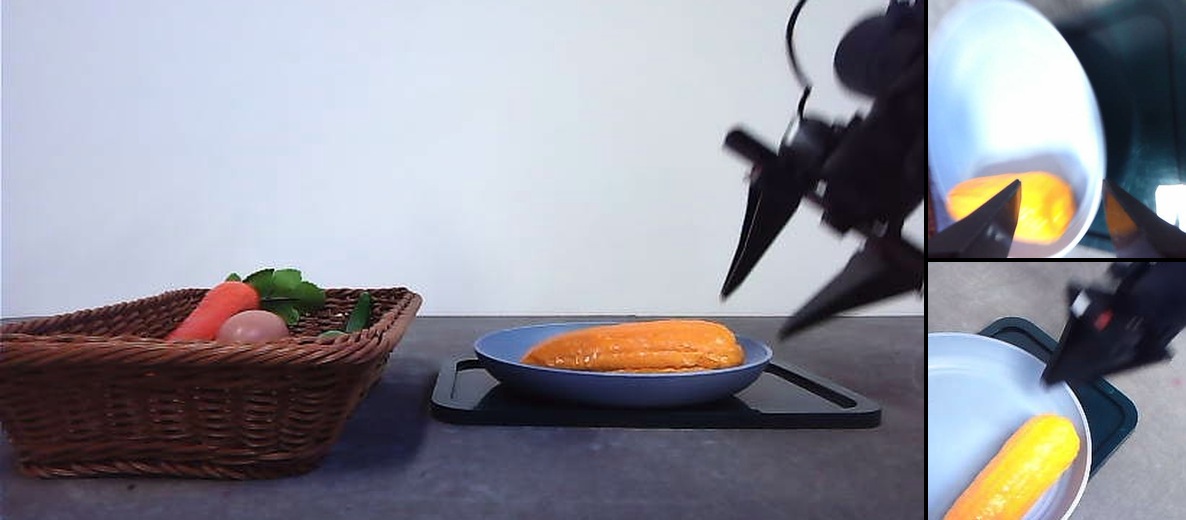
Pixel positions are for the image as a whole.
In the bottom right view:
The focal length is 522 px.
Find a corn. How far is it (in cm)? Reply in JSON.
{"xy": [1006, 488], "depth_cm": 35.7}
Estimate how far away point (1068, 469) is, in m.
0.400
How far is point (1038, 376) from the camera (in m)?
0.442
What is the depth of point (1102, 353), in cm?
36.0
